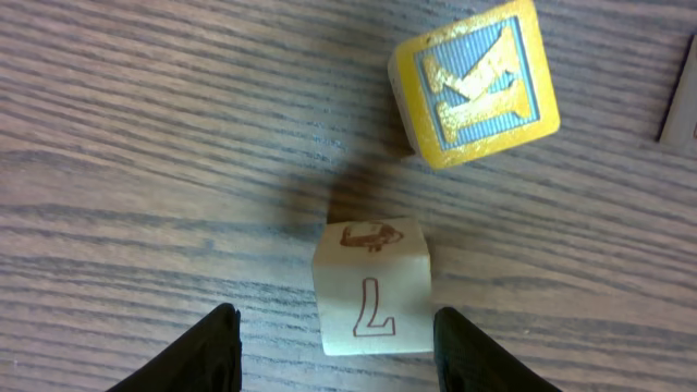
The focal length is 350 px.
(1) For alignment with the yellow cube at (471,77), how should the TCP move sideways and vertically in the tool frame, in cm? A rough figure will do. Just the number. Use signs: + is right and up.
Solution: (3, 6)
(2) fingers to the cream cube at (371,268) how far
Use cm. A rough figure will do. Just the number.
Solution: 2
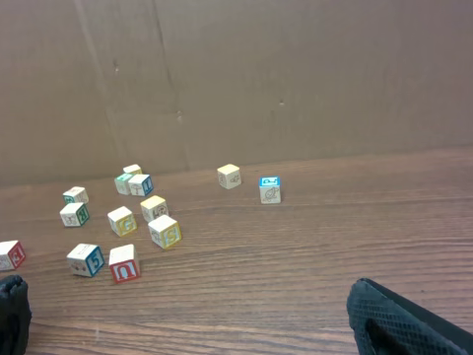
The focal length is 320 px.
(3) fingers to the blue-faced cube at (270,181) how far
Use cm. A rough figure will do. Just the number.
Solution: 41
